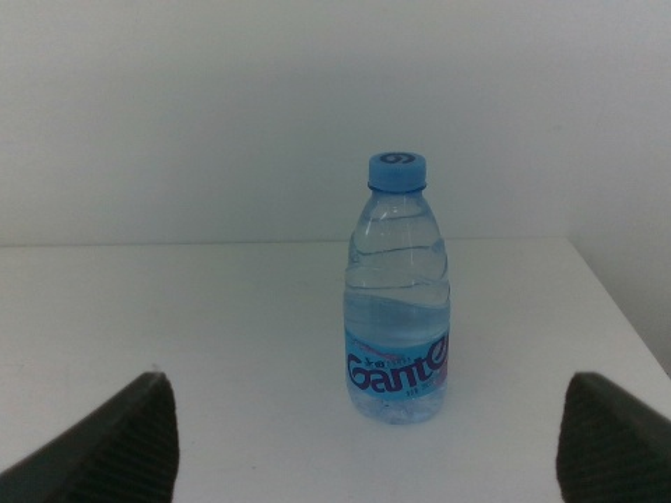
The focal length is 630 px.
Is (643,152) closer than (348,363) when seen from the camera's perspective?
No

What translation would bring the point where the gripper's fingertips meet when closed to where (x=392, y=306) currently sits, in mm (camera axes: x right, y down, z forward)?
(27, -1, 240)

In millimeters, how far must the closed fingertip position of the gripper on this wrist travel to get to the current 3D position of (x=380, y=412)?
276

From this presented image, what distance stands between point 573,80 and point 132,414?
581 mm

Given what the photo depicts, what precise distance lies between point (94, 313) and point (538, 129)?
0.438 m

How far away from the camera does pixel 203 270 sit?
0.603 m

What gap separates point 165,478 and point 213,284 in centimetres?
47.1

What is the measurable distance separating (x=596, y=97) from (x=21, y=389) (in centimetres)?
54.0

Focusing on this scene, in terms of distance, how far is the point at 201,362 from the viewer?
1.505 feet

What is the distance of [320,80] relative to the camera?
1.938ft

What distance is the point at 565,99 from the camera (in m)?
0.595

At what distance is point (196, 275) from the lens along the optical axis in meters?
0.593

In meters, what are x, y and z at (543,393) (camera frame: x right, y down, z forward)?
(0.137, 0.094, 0.421)

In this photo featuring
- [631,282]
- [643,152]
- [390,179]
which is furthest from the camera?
[631,282]

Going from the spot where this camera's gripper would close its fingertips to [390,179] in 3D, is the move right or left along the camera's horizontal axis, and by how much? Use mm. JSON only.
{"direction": "right", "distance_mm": 24}

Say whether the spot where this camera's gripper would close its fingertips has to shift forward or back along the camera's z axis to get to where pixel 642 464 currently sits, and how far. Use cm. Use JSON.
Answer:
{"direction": "back", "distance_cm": 2.8}

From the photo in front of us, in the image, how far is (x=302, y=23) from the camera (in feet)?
1.867

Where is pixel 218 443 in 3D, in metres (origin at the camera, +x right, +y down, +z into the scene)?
(-0.070, 0.116, 0.380)

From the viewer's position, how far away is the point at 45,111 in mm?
606

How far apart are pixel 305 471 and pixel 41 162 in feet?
1.446

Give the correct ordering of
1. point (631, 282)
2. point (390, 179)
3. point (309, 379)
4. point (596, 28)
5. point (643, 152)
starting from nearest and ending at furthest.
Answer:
1. point (390, 179)
2. point (309, 379)
3. point (596, 28)
4. point (643, 152)
5. point (631, 282)

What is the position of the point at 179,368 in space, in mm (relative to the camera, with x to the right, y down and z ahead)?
(-112, 84, 453)

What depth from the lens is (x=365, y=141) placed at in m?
0.616

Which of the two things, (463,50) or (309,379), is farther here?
(463,50)

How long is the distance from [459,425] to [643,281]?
1.266 feet

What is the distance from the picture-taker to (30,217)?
65.3cm

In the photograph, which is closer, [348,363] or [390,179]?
[390,179]
